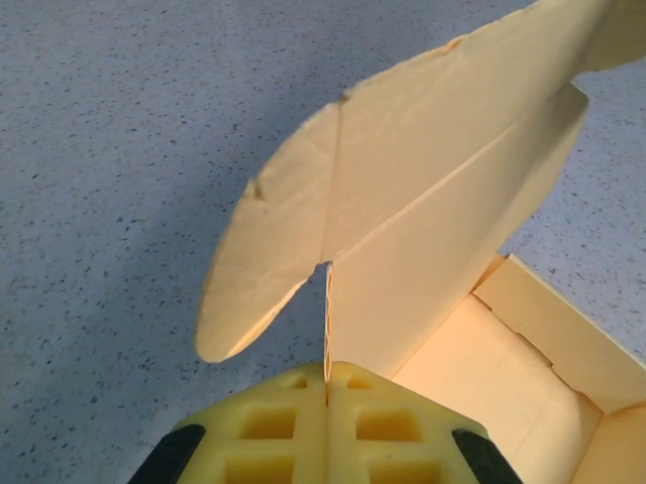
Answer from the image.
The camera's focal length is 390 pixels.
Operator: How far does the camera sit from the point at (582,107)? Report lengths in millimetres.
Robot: Approx. 171 millimetres
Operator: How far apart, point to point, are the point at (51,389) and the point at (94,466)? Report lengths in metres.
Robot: Approx. 0.046 metres
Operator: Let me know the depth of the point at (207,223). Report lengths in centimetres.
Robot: Approx. 26.0 centimetres
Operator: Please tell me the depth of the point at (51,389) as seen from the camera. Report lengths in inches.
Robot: Approx. 8.0 inches
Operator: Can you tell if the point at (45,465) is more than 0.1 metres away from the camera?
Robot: Yes
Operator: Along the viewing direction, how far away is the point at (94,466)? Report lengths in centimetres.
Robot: Approx. 19.0 centimetres
